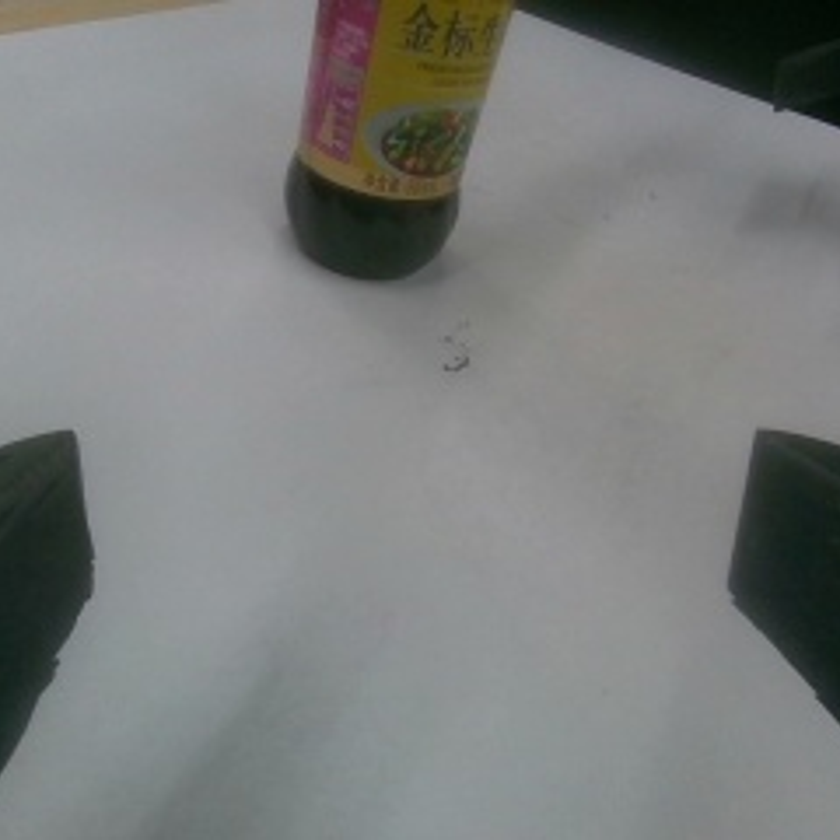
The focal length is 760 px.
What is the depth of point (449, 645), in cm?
17.8
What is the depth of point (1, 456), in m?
0.09
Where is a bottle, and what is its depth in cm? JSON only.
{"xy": [404, 54], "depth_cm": 22.5}
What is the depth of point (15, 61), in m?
0.37
